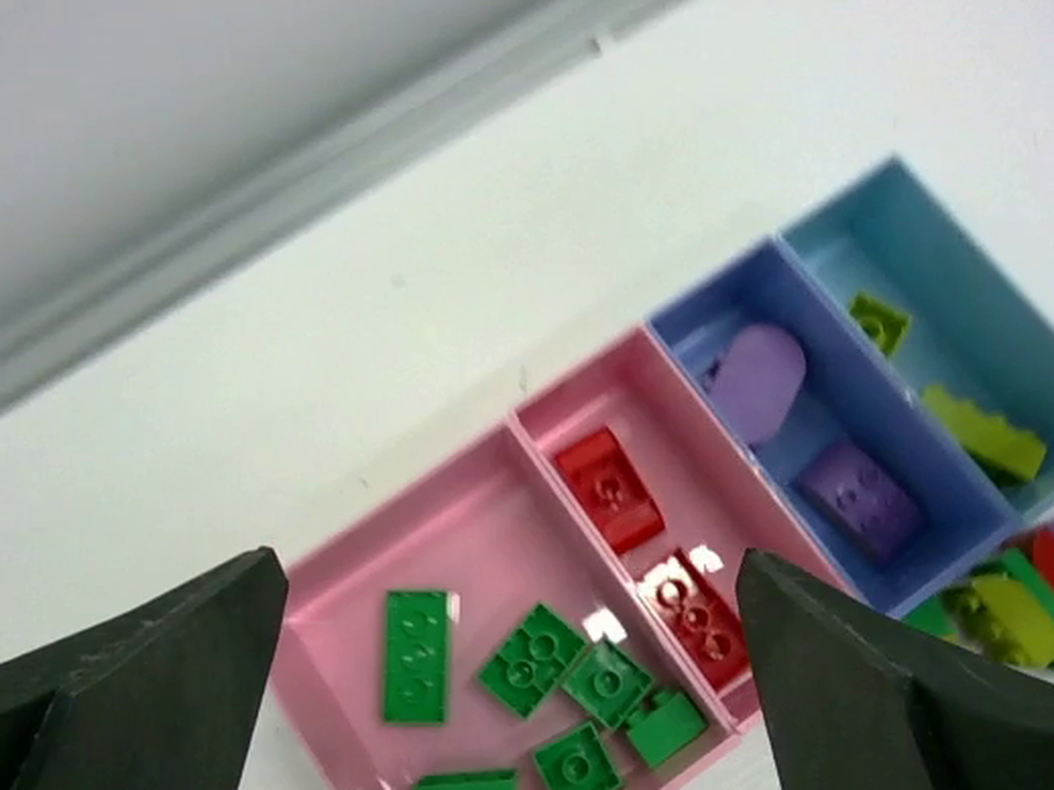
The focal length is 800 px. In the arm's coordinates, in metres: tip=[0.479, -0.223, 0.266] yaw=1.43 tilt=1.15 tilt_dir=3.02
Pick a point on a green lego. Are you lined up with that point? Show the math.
Green lego: at (578, 772)
Spot straight below the gripper: (554, 643)
Offset right in the image ≈ 0.010 m
Offset up in the image ≈ -0.058 m
Image right, in the arm's axes = (cos(yaw), sin(yaw)) = (cos(1.43), sin(1.43)) = (0.140, 0.990)
Image up, in the arm's axes = (-sin(yaw), cos(yaw)) = (-0.990, 0.140)
Move = offset right × image right + offset up × image up = 0.010 × (0.140, 0.990) + (-0.058) × (-0.990, 0.140) = (0.059, 0.002) m
Goal = tip + move = (0.479, -0.223) + (0.059, 0.002) = (0.538, -0.221) m
Length of the move = √(0.059² + 0.002²) = 0.059 m
Lined up (within 0.02 m)? 0.059 ≥ 0.02, so no
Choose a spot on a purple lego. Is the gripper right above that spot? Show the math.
Purple lego: at (845, 481)
Spot straight below the gripper: (554, 643)
Offset right in the image ≈ 0.143 m
Offset up in the image ≈ 0.076 m
Image right, in the arm's axes = (cos(yaw), sin(yaw)) = (cos(1.43), sin(1.43)) = (0.140, 0.990)
Image up, in the arm's axes = (-sin(yaw), cos(yaw)) = (-0.990, 0.140)
Move = offset right × image right + offset up × image up = 0.143 × (0.140, 0.990) + 0.076 × (-0.990, 0.140) = (-0.055, 0.152) m
Goal = tip + move = (0.479, -0.223) + (-0.055, 0.152) = (0.424, -0.071) m
Length of the move = √((-0.055)² + 0.152²) = 0.162 m
Lined up (within 0.02 m)? 0.162 ≥ 0.02, so no
